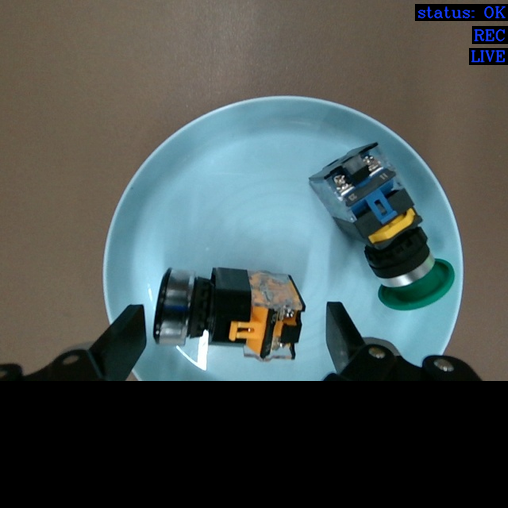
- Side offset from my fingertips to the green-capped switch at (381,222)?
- 6.6 centimeters to the right.
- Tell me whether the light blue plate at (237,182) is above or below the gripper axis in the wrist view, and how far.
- 6.8 centimeters up.
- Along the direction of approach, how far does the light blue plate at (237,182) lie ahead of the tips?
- 1.3 centimeters.
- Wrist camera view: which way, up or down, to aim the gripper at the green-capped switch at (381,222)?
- Up.
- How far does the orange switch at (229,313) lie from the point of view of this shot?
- 13.4 centimeters.
